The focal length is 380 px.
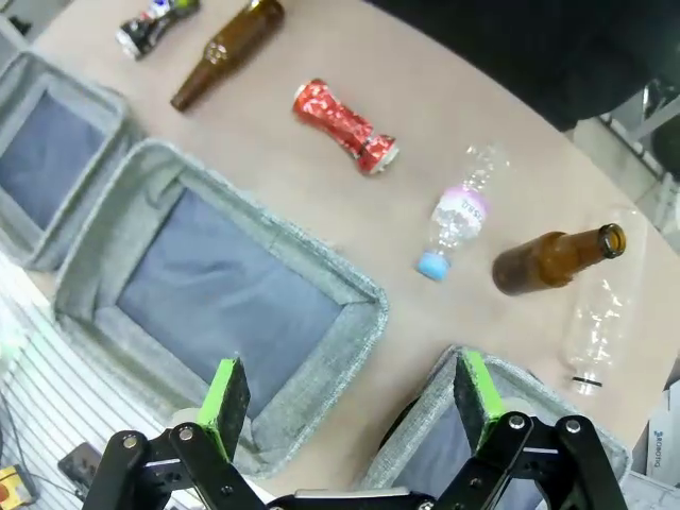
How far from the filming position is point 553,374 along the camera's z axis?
0.41 metres

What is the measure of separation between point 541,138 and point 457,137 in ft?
0.42

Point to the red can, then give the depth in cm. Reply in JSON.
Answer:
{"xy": [345, 126], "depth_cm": 39.8}

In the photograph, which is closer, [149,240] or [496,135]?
[149,240]

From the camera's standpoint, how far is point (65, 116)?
427 mm

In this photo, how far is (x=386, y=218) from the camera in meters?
0.43

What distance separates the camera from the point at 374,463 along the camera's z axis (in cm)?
34.6

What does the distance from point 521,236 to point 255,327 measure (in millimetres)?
328

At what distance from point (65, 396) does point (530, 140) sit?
2.692 feet

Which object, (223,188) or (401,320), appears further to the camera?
(401,320)

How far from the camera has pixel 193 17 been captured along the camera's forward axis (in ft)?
1.52

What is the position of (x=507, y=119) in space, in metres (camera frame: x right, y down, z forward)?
(0.222, -0.190, 0.456)

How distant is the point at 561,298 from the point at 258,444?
39.2 cm

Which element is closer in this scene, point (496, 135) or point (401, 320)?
point (401, 320)

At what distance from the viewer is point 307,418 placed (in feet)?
1.19

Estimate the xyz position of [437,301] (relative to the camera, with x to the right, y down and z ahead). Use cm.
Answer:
(10.7, 4.3, 41.8)

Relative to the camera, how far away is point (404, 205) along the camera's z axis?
1.420ft

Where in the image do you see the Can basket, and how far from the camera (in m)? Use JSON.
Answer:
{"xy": [435, 402], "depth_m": 0.322}

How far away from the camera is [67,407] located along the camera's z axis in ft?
1.66
